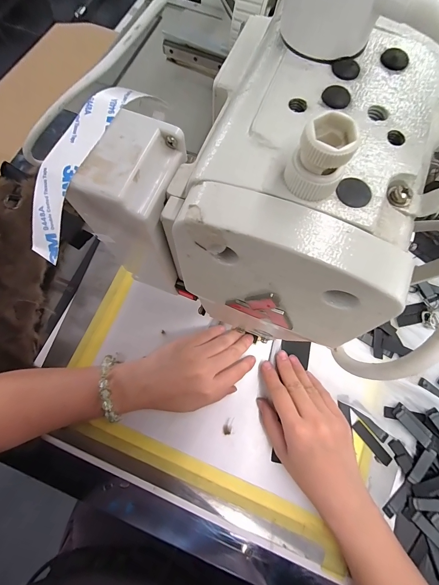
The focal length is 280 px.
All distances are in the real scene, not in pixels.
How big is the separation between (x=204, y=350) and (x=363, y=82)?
24.5 centimetres

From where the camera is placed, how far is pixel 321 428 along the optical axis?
26.3cm

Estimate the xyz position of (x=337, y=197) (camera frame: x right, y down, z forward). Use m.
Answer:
(0.042, -0.034, 0.099)

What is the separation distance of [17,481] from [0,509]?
92mm

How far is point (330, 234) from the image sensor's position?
0.097 m

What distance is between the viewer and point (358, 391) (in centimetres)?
32.5

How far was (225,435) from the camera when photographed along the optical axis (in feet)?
1.019

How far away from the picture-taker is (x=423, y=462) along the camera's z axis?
301 millimetres

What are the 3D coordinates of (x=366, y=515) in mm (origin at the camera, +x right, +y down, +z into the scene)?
(132, 200, 247)

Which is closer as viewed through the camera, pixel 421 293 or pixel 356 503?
pixel 356 503

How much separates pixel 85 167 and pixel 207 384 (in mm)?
224

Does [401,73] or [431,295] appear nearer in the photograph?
[401,73]

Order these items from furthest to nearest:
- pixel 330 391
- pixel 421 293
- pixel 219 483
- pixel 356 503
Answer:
pixel 421 293, pixel 330 391, pixel 219 483, pixel 356 503

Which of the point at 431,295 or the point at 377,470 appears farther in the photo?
the point at 431,295

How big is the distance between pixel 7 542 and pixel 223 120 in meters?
1.538

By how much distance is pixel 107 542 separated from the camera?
1.102 ft

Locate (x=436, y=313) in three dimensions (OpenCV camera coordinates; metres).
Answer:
(0.279, 0.027, 0.357)

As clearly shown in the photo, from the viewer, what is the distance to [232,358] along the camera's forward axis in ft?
0.983

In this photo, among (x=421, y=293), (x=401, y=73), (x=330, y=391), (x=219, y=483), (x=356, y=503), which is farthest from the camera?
(x=421, y=293)

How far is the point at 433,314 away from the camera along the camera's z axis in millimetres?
357

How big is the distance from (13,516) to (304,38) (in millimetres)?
1547

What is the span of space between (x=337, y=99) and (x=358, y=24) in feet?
0.089

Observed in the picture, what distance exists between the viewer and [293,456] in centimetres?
26.9
